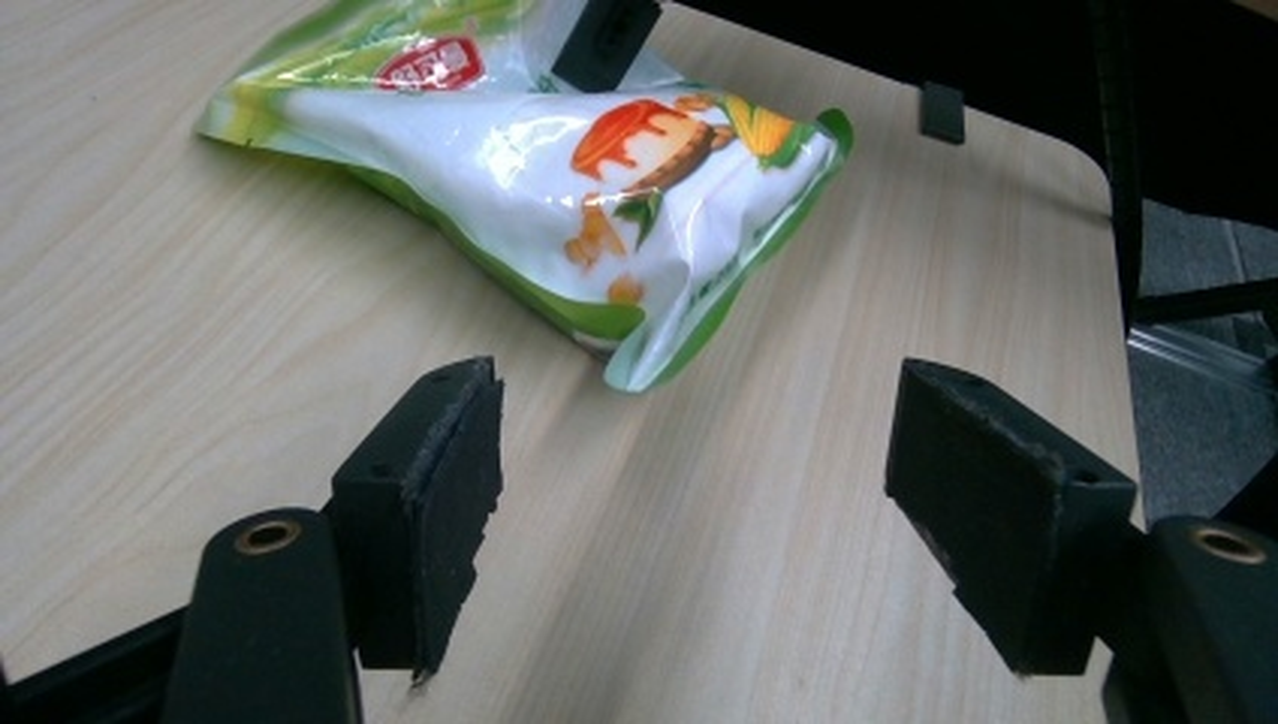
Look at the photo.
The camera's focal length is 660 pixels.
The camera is 16.9 cm above the work surface.
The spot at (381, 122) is 3.7 cm above the work surface.
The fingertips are 7.4 cm off the work surface.
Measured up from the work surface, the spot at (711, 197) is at 5.1 cm.
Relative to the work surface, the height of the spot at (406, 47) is 3.1 cm.
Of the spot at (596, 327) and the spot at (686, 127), the spot at (686, 127) is higher.
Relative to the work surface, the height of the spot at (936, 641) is 0.0 cm.
